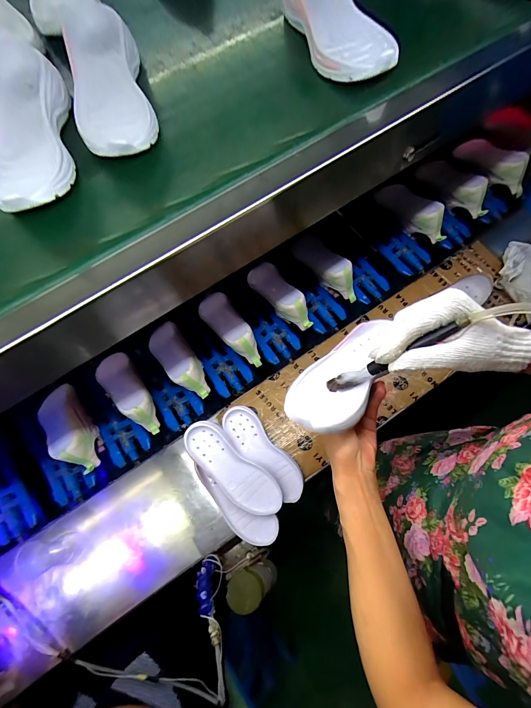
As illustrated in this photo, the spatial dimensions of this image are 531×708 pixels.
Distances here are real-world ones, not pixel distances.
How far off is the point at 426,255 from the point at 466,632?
760mm

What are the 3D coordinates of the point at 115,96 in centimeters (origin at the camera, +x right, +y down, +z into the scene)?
(-16.9, -29.2, 43.3)

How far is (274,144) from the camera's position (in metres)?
0.407

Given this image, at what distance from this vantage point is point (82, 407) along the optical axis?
74.1 centimetres

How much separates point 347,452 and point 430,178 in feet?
2.484

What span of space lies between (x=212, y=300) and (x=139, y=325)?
0.586ft

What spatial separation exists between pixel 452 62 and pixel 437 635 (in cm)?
66.9

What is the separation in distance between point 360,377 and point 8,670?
0.833m

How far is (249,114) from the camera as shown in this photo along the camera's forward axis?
443 millimetres

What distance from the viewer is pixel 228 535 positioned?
565mm

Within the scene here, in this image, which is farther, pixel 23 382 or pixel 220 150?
pixel 23 382

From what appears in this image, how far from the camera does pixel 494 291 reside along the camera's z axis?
0.623m

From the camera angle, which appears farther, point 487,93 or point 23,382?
point 23,382

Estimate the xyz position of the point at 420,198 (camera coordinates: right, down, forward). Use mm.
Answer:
(401, -377, 792)

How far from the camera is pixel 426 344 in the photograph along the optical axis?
0.963 ft

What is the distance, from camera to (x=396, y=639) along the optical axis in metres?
0.236

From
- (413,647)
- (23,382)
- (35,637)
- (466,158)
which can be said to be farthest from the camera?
(466,158)

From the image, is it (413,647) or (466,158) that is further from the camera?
(466,158)

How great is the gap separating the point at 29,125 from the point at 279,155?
280 mm

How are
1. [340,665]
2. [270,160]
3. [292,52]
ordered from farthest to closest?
[340,665] > [292,52] > [270,160]

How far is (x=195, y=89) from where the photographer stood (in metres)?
0.465

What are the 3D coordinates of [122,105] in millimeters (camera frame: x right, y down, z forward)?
(-161, -281, 429)

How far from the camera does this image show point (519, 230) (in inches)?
25.12
